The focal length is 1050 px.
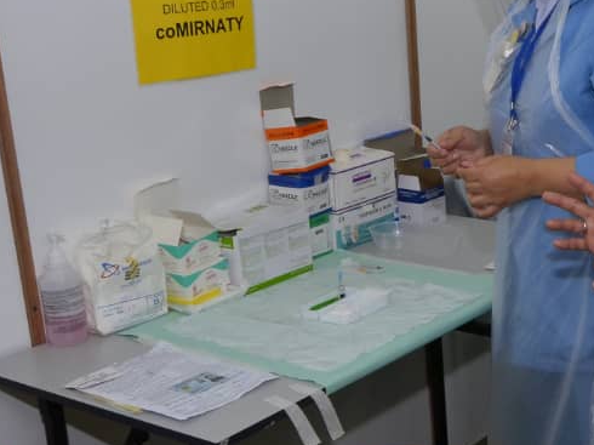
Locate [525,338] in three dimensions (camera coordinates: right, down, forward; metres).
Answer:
(0.46, 0.23, 2.10)

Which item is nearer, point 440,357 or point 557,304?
point 557,304

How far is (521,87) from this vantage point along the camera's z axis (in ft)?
6.79

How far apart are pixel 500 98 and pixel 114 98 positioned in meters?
0.84

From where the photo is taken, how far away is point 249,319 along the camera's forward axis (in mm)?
2267

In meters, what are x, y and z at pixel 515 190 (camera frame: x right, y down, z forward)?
(0.42, -0.06, 1.99)

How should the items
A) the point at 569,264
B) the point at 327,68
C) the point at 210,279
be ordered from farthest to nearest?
the point at 327,68 > the point at 210,279 > the point at 569,264

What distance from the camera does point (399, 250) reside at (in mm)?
2689

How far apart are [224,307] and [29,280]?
0.42 meters

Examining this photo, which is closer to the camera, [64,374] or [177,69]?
[64,374]

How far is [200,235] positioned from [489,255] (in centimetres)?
72

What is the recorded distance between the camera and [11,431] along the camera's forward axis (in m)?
2.24

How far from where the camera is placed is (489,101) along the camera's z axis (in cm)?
221

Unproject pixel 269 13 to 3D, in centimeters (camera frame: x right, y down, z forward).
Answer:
(-7, -52, 266)

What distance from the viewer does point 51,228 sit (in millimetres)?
2269

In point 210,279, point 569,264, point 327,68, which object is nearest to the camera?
point 569,264

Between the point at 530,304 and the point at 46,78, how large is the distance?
3.62ft

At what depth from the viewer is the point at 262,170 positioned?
270cm

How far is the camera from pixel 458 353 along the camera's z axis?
3.31 m

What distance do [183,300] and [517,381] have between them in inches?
29.4

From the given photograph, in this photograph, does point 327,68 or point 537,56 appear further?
point 327,68

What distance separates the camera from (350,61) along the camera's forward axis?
115 inches

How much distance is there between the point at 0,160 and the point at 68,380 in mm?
480
